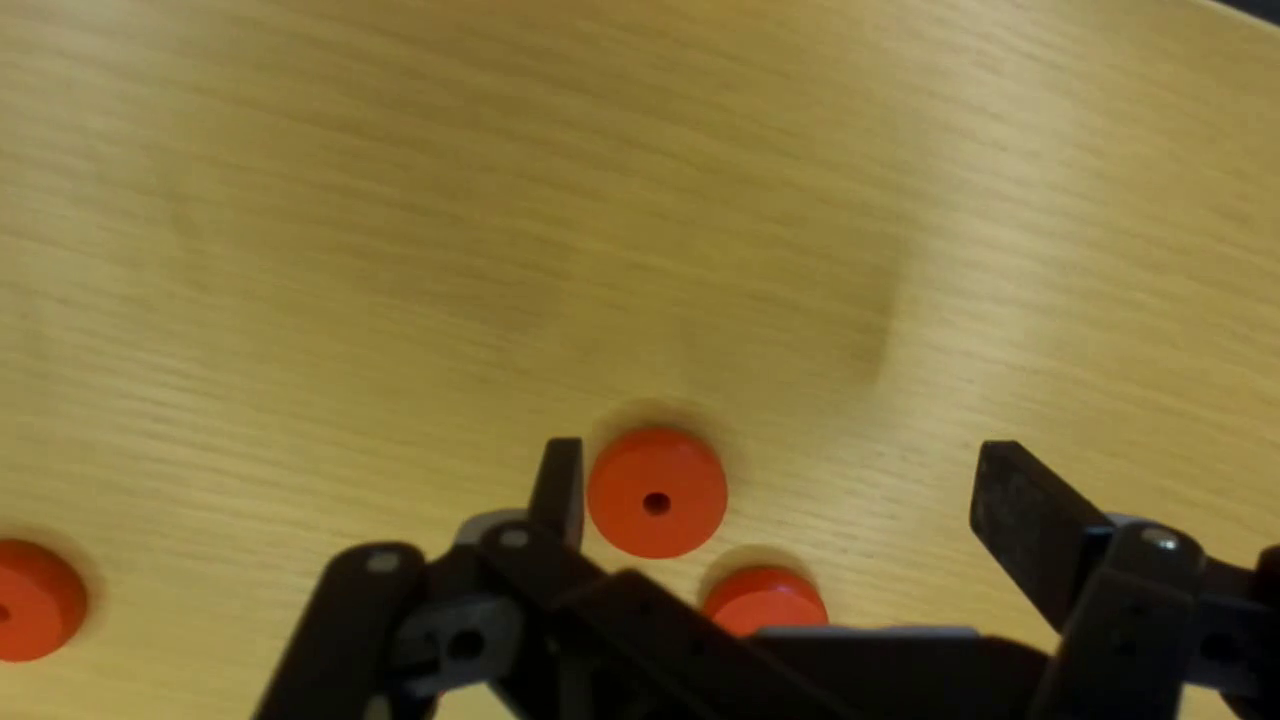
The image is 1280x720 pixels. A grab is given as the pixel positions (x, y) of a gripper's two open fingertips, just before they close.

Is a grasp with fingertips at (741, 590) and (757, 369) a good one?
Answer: No

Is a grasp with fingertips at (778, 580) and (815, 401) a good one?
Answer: No

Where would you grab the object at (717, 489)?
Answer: [[559, 493], [766, 482]]

